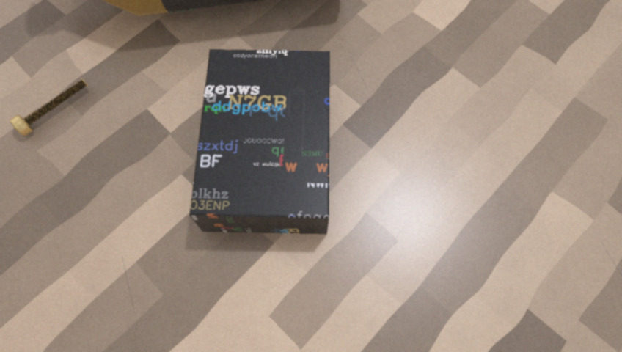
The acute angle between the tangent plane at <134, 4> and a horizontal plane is 81 deg.
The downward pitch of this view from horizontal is 68 deg.
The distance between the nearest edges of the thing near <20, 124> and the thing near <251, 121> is 7.5 centimeters.
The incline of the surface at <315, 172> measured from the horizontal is 0 deg.
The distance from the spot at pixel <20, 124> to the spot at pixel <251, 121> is 13.2 centimeters.
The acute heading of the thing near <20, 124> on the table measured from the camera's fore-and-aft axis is 47 deg.
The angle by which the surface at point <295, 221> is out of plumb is 0 deg.
